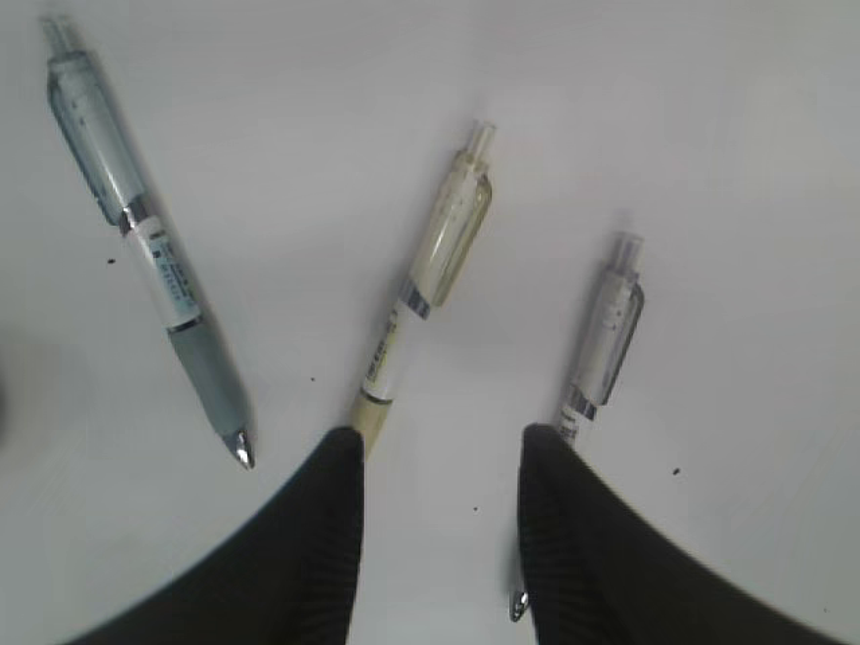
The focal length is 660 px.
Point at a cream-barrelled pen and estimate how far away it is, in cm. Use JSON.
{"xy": [464, 198], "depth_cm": 20.2}
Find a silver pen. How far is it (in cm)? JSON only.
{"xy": [75, 94], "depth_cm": 18.8}
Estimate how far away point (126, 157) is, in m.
0.196
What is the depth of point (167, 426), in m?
0.227
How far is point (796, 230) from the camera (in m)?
0.216
